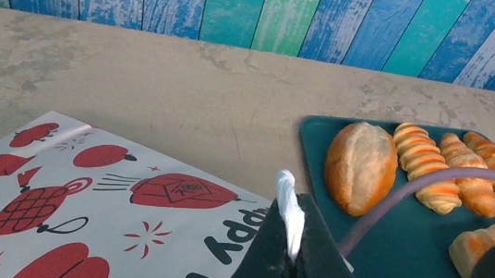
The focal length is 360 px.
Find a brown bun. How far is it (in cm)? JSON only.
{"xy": [361, 158], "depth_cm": 45.7}
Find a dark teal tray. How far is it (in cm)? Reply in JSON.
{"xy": [401, 261], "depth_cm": 43.1}
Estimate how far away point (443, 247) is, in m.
0.465
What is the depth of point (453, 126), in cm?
67.3
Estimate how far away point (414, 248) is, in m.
0.450
